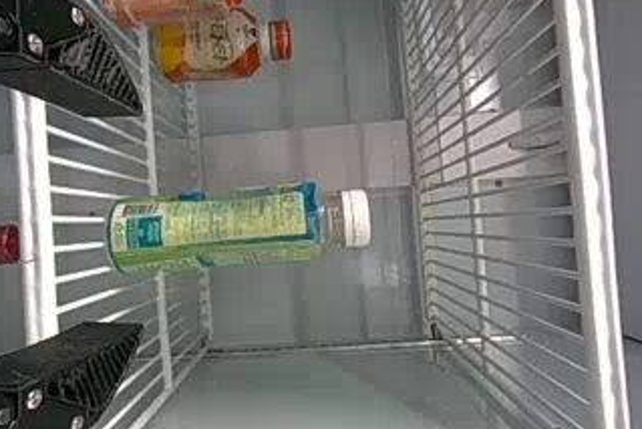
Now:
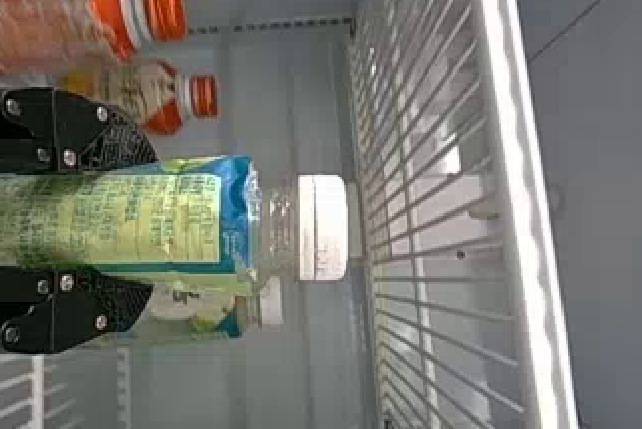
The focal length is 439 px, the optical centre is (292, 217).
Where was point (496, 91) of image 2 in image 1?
[567, 34]
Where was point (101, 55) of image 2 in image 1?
[216, 6]
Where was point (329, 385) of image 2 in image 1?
[379, 297]
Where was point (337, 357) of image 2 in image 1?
[386, 273]
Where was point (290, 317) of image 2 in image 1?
hidden
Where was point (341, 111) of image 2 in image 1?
[391, 51]
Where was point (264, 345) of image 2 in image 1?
[323, 262]
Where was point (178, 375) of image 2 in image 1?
[249, 289]
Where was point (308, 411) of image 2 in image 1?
[362, 318]
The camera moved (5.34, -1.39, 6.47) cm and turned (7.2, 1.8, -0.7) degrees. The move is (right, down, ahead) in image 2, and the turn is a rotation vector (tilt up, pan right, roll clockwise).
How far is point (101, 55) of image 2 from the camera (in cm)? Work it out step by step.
Same point in image 1: (216, 6)
Lens distortion: small
With the camera's turn undone = (216, 6) rotated by (-7.2, -1.8, 0.7) degrees = (208, 68)
Parallax in x = 208 - 101 = 107 px
Pixels from centre = 208 - 292 = -84 px
Depth = (focal length * move right - pixels from centre * move ahead) / parallax = (439 * 5.34 - (-84) * 6.47) / 107 = (2344.26 - (-543.48)) / 107 = 2887.74 / 107 = 27.0 cm
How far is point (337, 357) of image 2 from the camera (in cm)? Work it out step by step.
Same point in image 1: (386, 273)
Lens distortion: small
With the camera's turn undone = (386, 273) rotated by (-7.2, -1.8, 0.7) degrees = (373, 331)
Parallax in x = 373 - 337 = 36 px
Pixels from centre = 373 - 292 = 81 px
Depth = (focal length * move right - pixels from centre * move ahead) / parallax = (439 * 5.34 - 81 * 6.47) / 36 = (2344.26 - 524.07) / 36 = 1820.19 / 36 = 50.6 cm
